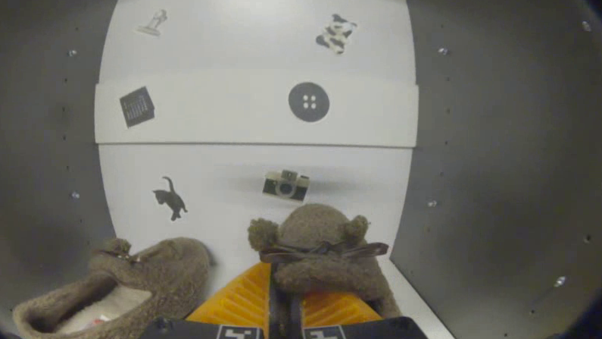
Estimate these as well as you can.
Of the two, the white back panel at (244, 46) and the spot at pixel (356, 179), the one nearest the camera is the white back panel at (244, 46).
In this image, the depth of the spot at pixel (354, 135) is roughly 22.1 centimeters.
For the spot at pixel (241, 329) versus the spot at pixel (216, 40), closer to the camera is the spot at pixel (241, 329).
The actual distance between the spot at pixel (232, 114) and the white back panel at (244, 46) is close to 7.2 centimeters.
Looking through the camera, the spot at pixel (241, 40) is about 18.3 centimeters away.
